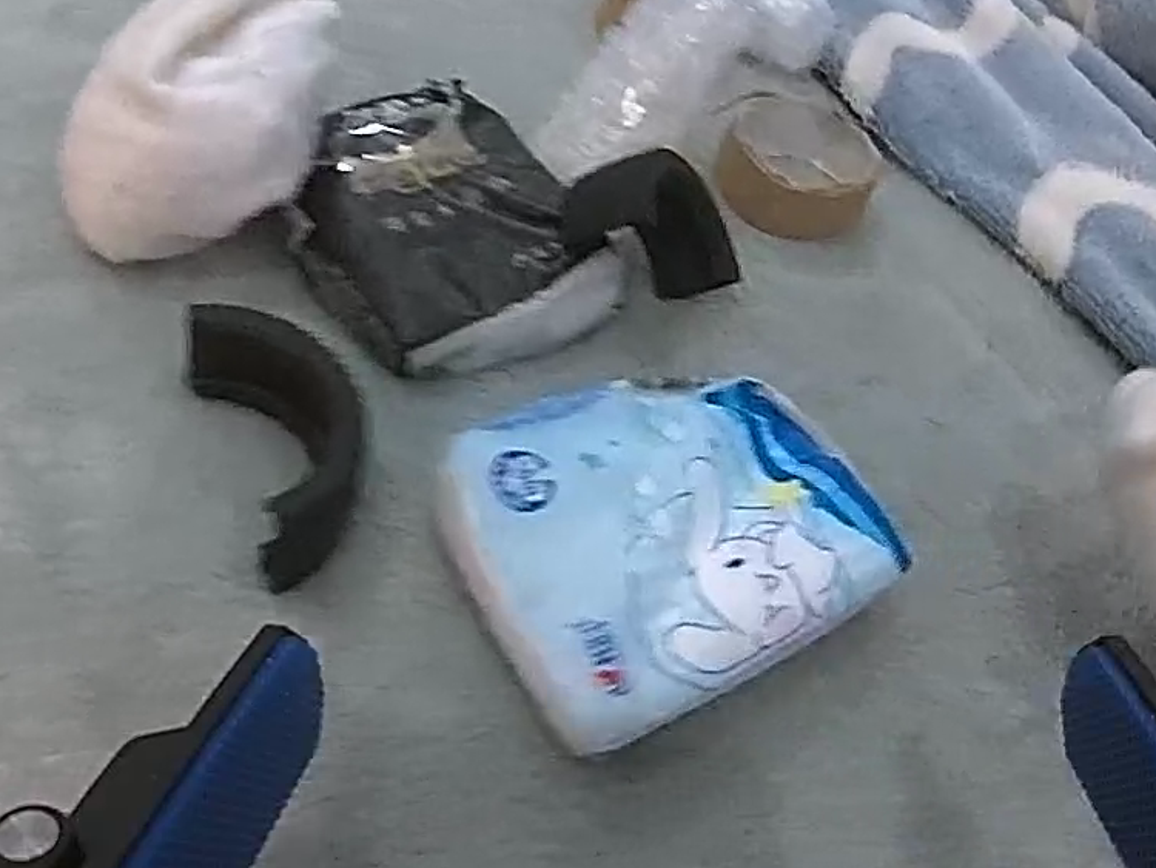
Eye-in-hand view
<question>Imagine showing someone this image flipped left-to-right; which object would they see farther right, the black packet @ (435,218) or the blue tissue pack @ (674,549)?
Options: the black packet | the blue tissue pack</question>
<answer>the black packet</answer>
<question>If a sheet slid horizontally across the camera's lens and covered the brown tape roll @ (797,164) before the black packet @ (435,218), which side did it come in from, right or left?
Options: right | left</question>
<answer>right</answer>
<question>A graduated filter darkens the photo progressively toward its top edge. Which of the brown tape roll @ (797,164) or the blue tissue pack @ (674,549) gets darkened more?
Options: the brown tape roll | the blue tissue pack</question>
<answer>the brown tape roll</answer>
